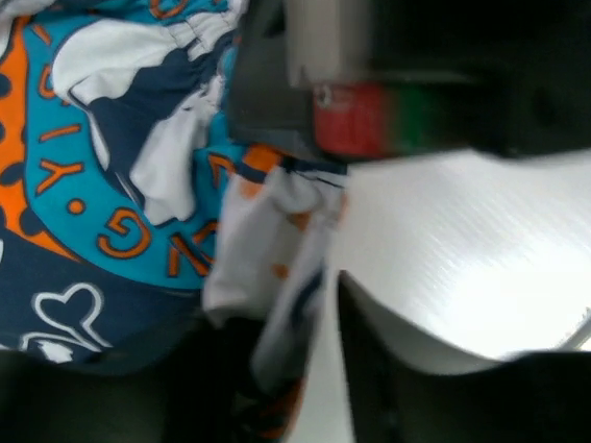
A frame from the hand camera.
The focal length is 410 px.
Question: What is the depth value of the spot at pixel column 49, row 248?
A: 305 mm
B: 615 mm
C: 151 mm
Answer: C

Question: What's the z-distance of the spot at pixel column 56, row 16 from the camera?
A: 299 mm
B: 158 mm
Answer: B

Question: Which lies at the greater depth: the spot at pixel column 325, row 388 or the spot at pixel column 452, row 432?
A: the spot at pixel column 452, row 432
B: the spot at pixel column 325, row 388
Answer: B

